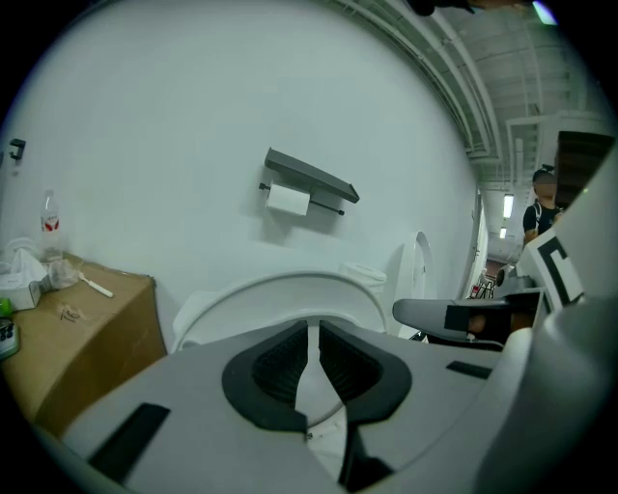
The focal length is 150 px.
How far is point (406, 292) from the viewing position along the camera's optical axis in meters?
0.484

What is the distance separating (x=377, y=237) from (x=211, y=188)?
61.4 centimetres

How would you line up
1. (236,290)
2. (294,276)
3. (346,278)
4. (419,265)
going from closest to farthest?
(236,290), (294,276), (346,278), (419,265)

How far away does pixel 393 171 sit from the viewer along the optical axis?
565 mm

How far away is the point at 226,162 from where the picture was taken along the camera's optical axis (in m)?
0.324

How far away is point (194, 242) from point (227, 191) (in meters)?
0.165

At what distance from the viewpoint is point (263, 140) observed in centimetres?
34.6

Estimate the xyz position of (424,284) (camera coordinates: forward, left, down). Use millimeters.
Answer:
(701, -652, 209)

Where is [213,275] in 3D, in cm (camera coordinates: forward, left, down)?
(36.9, 27.7, 7.9)

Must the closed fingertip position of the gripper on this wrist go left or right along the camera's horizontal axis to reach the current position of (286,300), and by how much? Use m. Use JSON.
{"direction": "left", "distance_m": 0.036}

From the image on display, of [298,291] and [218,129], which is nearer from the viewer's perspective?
[298,291]

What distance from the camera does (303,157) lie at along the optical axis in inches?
15.80

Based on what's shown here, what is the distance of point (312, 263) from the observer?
490 mm

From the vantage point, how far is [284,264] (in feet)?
1.479

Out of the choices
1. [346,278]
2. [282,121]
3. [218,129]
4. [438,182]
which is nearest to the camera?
[346,278]

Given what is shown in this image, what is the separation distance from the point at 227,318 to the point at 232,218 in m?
0.304

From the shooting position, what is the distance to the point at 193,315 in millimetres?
121

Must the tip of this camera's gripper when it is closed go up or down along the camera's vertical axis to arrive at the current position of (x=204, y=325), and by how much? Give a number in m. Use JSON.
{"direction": "down", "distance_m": 0.030}

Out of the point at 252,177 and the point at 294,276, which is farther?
the point at 252,177

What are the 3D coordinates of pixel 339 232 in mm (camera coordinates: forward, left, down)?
(510, -102, -56)

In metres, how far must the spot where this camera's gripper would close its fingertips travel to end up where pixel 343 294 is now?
0.090

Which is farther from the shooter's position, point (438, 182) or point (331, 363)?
point (438, 182)

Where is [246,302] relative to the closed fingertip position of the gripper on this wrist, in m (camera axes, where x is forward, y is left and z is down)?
(0.034, 0.077, 0.005)

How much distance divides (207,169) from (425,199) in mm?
1038

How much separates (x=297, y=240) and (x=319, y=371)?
0.349m

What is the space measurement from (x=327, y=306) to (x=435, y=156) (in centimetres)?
121.7

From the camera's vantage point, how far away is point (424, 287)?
0.702 m
